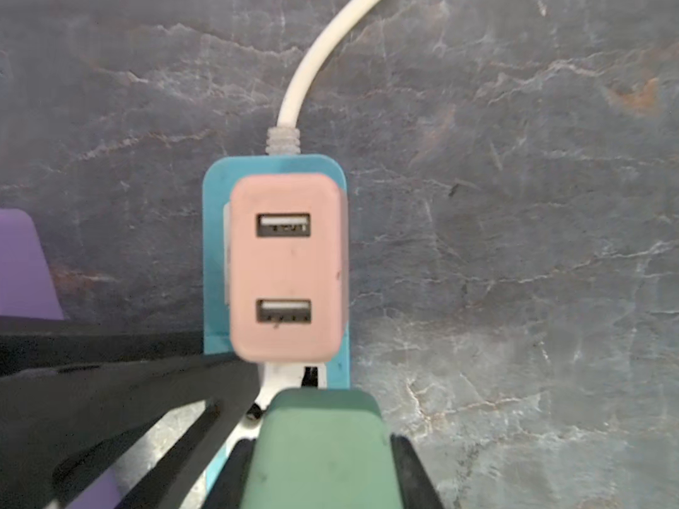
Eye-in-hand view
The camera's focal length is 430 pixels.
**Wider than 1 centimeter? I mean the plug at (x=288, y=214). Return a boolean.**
True

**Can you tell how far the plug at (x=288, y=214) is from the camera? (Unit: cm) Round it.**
The depth is 10 centimeters.

